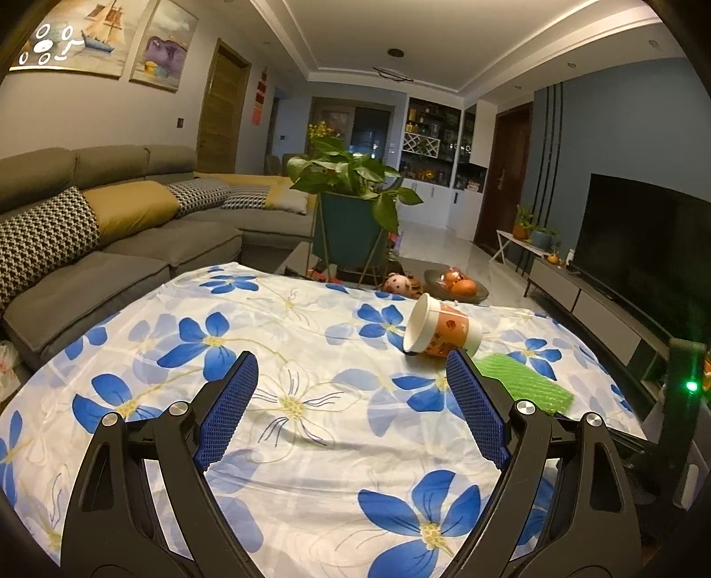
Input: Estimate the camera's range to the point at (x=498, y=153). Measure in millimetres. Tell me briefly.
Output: From the lens, the point at (x=498, y=153) is about 3509 millimetres away.
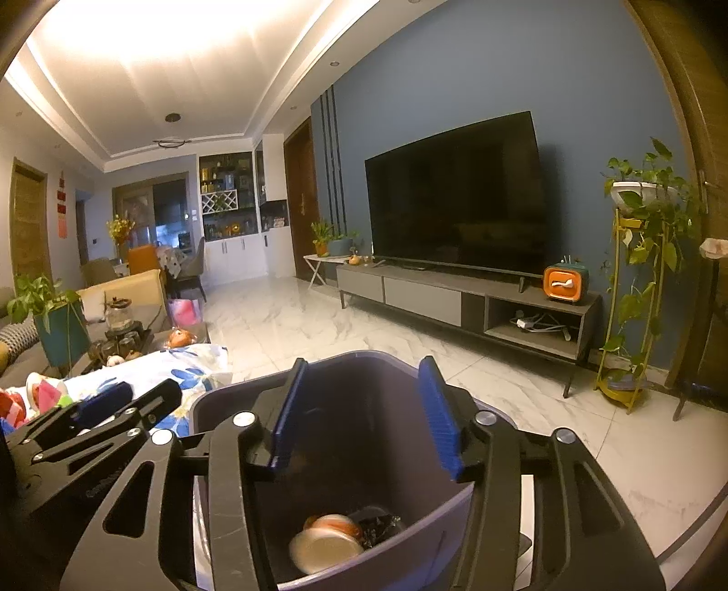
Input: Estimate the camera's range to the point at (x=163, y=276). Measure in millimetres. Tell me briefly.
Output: From the lens, the point at (x=163, y=276) is about 2647 millimetres away.
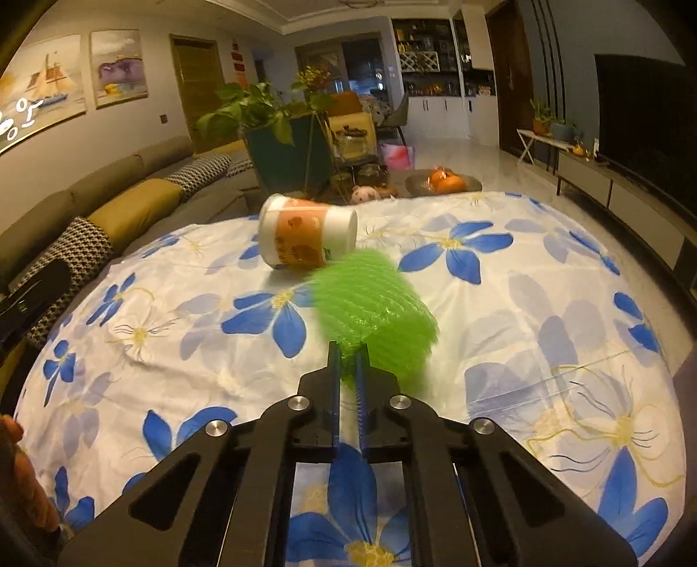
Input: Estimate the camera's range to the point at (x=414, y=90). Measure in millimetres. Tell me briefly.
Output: From the lens, the point at (x=414, y=90) is about 3654 millimetres away.
